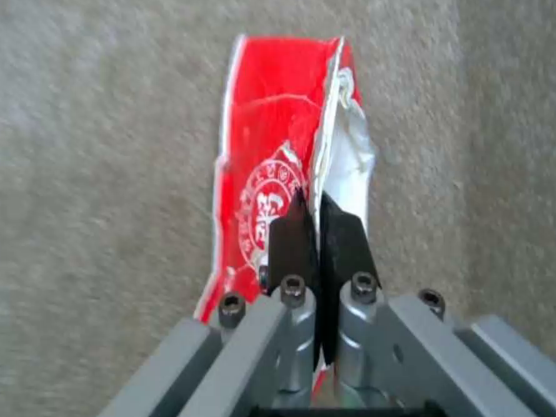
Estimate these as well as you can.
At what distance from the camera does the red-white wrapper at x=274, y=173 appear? Approximately 146 mm.
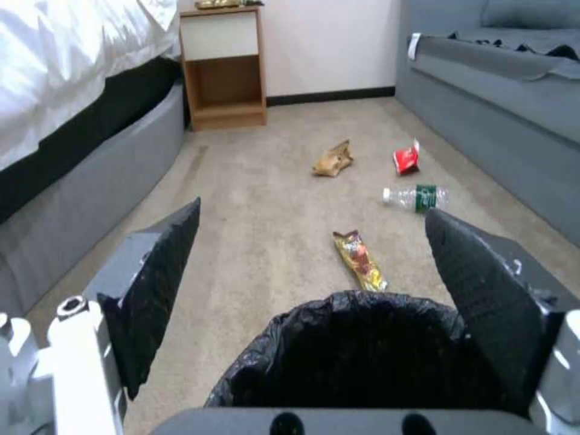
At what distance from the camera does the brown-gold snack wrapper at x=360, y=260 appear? Approximately 716 mm.
